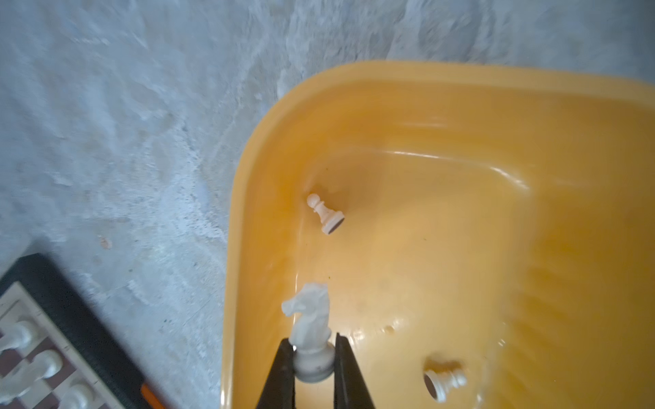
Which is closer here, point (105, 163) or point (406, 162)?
point (406, 162)

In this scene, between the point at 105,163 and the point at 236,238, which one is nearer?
the point at 236,238

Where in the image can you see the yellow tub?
(319, 80)

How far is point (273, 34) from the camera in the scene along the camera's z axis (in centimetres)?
13.8

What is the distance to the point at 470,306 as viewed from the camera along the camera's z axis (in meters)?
0.14

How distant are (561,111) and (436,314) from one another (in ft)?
0.38

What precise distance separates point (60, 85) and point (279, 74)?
0.15 metres

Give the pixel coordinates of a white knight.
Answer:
(309, 316)

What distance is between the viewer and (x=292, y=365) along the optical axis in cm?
7.4

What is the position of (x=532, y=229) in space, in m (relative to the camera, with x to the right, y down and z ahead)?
(0.126, 0.005, 0.133)

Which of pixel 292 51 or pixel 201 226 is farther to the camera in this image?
pixel 201 226

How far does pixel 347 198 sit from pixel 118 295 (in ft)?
0.61

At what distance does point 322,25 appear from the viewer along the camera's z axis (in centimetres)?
13.4

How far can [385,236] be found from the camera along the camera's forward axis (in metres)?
0.14

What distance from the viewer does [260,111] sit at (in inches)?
5.71

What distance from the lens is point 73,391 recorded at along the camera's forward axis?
0.17m

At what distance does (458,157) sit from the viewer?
5.22 inches

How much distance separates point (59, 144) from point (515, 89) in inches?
10.34

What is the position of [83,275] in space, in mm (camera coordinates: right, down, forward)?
(-180, 39, 178)
